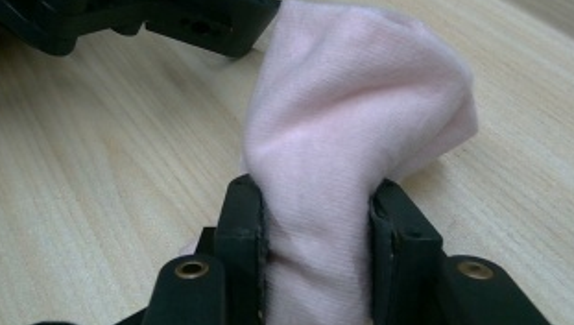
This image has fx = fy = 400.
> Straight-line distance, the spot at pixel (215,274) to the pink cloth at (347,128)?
Approximately 1.5 in.
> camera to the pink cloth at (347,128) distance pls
Approximately 3.2 in.
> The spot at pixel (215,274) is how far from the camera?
Approximately 2.5 in.
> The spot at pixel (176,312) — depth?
Approximately 2.2 in.
